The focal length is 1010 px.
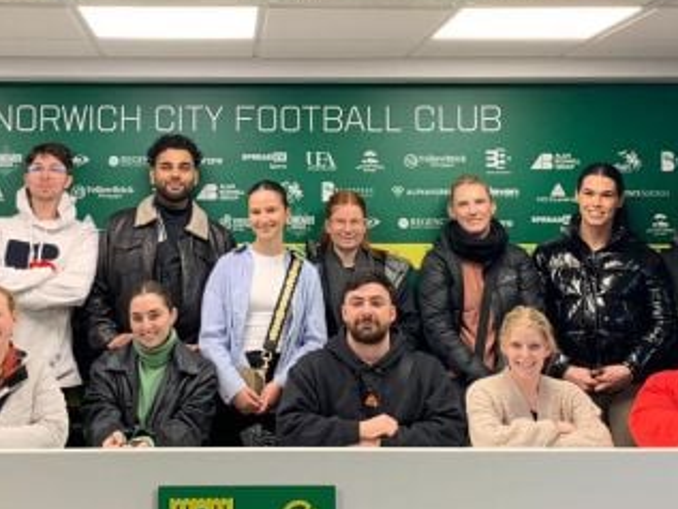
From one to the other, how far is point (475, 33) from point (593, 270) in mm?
1117

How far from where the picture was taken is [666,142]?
5.06 m

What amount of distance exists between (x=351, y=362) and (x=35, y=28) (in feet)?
6.25

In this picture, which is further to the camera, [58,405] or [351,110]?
[351,110]

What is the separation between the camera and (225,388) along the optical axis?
12.8 feet

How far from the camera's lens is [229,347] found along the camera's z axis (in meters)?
4.03

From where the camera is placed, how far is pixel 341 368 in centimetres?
348

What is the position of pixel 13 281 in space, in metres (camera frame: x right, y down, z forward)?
(-1.33, 0.11, 4.05)

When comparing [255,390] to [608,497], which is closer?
[608,497]

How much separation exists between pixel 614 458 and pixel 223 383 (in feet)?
5.61

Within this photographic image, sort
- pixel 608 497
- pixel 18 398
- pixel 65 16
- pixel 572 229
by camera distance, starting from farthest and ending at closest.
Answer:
pixel 572 229 > pixel 65 16 > pixel 18 398 > pixel 608 497

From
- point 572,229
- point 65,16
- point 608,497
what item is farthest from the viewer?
point 572,229

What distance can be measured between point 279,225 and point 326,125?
920 millimetres

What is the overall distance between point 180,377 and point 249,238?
4.12 feet

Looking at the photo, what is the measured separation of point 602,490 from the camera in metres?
2.62

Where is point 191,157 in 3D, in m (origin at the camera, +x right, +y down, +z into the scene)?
(-0.65, -0.42, 4.43)

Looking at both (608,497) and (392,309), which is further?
(392,309)

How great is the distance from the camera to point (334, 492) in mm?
2560

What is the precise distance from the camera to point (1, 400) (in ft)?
10.7

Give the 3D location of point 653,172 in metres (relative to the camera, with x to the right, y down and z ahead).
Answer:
(1.51, -0.39, 5.04)

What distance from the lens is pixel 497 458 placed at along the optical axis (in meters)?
2.61

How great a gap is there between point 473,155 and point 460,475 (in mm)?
2637

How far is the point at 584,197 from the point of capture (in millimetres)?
4490
